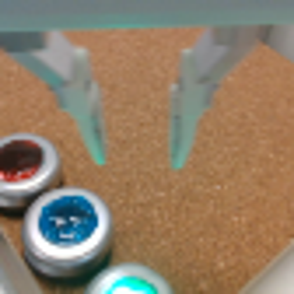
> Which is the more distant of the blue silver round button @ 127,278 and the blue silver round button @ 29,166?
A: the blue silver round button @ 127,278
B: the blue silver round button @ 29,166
B
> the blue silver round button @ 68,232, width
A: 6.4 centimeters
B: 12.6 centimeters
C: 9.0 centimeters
A
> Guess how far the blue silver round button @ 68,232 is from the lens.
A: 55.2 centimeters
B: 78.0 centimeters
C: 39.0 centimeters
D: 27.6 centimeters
D
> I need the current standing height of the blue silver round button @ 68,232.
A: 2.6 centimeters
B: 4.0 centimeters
B
